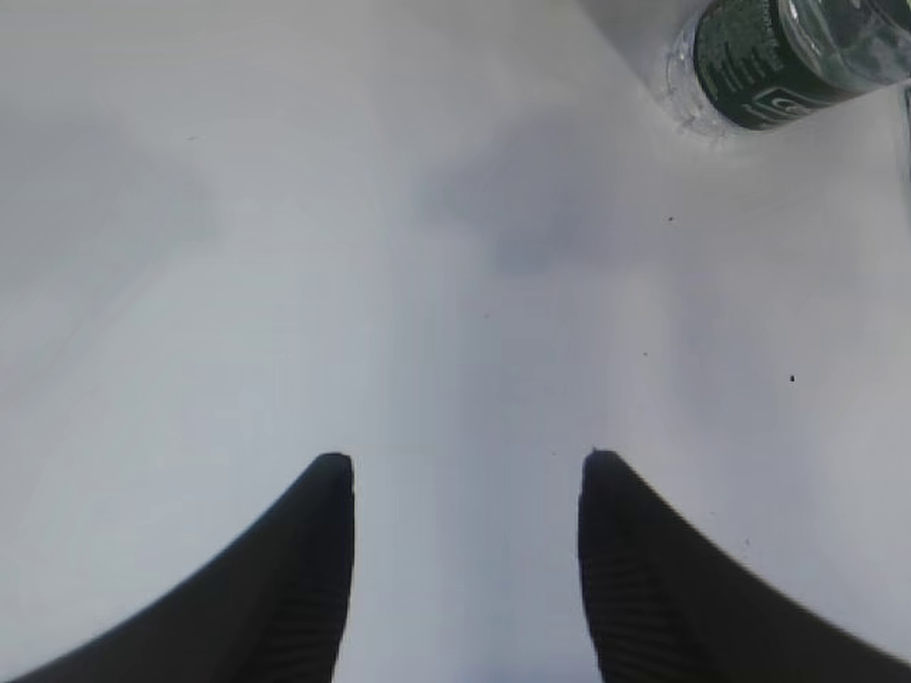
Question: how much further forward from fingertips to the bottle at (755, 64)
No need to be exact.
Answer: 17 centimetres

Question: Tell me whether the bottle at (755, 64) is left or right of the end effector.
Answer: right

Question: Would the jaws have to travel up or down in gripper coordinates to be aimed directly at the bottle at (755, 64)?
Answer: up

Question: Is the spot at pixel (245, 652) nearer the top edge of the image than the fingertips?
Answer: no

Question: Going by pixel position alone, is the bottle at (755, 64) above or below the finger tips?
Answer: above

